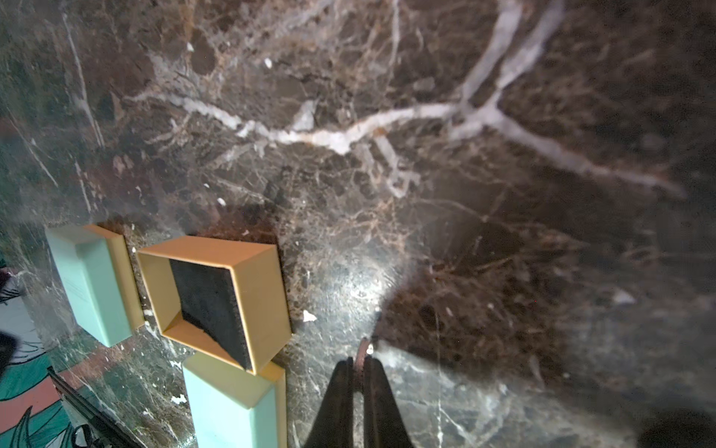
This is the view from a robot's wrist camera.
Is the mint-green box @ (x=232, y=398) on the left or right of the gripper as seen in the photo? Left.
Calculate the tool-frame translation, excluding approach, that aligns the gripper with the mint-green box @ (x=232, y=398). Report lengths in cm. Left by 6.0 cm / down by 3.5 cm.
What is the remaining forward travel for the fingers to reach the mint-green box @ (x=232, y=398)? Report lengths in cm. 1.2 cm.
